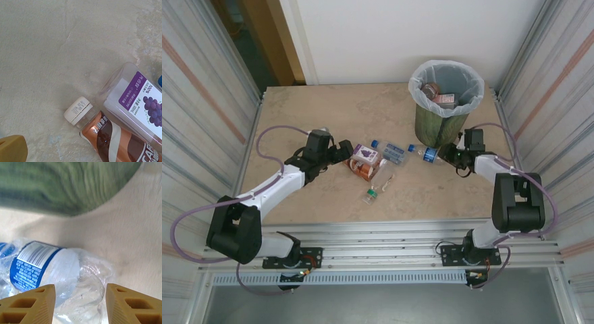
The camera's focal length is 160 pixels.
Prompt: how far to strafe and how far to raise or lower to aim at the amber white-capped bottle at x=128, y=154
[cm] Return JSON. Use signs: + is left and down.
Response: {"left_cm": -2.2, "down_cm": 6.9}

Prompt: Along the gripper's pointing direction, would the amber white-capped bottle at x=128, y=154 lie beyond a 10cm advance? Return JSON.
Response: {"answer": false}

